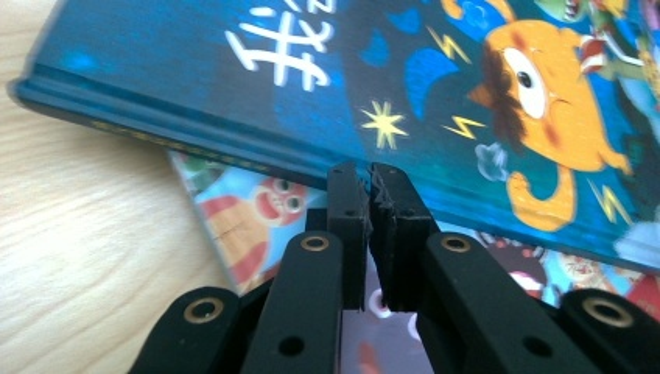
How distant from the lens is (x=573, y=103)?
161 mm

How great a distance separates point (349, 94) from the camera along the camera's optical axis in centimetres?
10.9

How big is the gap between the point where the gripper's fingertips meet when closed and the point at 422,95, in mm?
45

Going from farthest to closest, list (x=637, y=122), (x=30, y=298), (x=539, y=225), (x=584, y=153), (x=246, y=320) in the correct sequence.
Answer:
(x=637, y=122)
(x=584, y=153)
(x=539, y=225)
(x=30, y=298)
(x=246, y=320)

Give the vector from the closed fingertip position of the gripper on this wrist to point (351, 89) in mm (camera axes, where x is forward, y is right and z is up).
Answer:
(1, -3, 39)

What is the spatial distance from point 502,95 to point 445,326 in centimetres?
11.3

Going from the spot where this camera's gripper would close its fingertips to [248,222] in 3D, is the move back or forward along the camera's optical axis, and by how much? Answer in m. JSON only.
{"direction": "back", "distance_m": 0.018}

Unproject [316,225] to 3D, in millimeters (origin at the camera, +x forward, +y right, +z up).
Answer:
(84, -3, -10)

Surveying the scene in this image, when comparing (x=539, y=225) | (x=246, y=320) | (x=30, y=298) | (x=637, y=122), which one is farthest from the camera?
(x=637, y=122)

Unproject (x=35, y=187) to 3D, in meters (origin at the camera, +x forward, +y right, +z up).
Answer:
(0.100, -0.088, 0.000)

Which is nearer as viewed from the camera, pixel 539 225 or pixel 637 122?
pixel 539 225

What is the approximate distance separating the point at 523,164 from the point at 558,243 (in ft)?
0.109

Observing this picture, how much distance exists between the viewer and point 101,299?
98mm

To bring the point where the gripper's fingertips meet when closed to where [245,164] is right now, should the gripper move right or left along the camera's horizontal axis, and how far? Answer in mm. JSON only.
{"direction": "left", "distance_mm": 33}

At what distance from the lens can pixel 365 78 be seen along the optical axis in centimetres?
11.6

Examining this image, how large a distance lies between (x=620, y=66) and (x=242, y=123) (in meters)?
0.218

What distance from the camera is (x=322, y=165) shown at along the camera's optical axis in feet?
0.308

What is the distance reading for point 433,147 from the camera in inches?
4.30

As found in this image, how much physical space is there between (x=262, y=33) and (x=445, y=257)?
91mm

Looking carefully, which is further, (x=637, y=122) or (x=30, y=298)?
(x=637, y=122)

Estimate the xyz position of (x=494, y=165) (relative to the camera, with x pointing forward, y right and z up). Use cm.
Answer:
(12.9, 6.4, 0.8)

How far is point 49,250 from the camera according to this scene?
0.097 m

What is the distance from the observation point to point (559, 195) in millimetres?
140

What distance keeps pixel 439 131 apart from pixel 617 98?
0.135m

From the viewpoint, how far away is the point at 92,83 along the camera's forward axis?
3.58 inches

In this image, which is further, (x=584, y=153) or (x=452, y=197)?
(x=584, y=153)

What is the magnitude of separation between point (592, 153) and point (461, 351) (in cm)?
14.1
